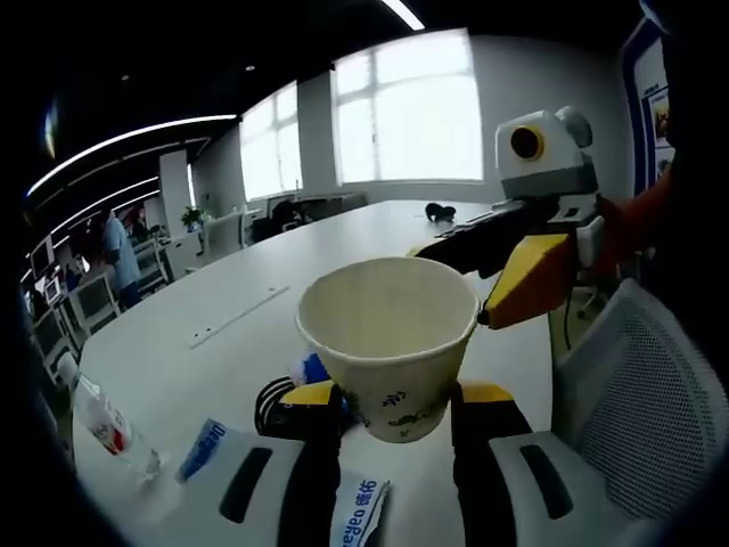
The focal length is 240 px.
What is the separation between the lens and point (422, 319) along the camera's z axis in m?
0.116

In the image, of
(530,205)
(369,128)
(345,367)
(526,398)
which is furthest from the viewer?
(369,128)

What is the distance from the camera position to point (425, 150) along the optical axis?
2202 mm

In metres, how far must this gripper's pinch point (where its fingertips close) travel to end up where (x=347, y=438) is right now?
0.152

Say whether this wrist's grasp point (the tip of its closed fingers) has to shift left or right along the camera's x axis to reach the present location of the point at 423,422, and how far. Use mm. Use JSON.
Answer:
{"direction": "right", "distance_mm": 18}

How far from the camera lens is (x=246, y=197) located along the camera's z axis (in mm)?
3768

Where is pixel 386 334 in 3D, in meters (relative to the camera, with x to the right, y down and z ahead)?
(-0.001, 0.028, 0.123)

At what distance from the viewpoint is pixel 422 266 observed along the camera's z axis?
0.111 meters

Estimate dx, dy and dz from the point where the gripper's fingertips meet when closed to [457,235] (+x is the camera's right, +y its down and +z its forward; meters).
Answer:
(0.051, -0.083, 0.039)

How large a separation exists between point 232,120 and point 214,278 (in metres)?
4.665

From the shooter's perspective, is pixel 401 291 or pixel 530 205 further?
pixel 530 205

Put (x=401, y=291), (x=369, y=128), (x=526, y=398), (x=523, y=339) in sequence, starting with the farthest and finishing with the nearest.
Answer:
(x=369, y=128) → (x=523, y=339) → (x=526, y=398) → (x=401, y=291)

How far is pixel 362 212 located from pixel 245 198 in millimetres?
3560

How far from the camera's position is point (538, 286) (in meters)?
0.086

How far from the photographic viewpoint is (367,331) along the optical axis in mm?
119

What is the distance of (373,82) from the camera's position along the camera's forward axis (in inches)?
81.73

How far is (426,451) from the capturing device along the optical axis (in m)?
0.194

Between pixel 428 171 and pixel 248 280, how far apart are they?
2167 mm

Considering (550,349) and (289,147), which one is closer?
(550,349)

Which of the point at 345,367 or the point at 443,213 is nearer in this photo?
the point at 345,367

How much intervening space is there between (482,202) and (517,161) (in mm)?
2258

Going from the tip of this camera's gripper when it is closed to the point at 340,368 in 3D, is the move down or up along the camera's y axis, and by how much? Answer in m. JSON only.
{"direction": "up", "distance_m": 0.022}

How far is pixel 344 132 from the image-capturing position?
98.09 inches

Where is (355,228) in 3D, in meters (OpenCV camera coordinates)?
(-0.148, -0.243, 1.095)

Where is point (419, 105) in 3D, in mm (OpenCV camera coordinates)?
(329, -1818, 2004)

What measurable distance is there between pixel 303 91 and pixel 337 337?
12.039ft

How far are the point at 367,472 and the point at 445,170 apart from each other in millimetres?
2474
